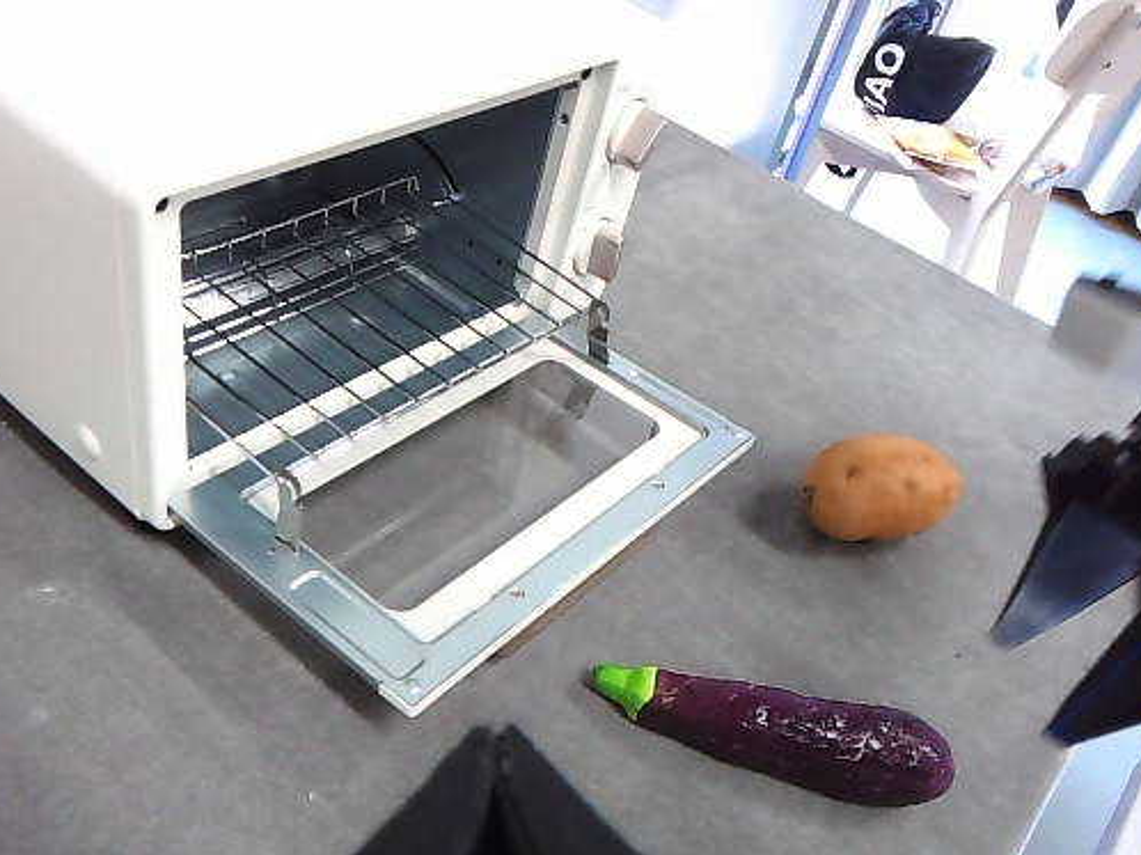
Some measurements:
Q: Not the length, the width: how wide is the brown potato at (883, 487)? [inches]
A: About 2.5 inches
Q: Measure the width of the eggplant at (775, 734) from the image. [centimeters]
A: About 3.9 centimeters
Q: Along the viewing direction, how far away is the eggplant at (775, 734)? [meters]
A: About 0.476 meters
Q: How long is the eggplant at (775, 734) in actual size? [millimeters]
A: About 153 millimeters
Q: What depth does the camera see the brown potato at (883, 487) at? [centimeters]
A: About 58.8 centimeters
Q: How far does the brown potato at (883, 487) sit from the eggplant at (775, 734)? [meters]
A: About 0.188 meters
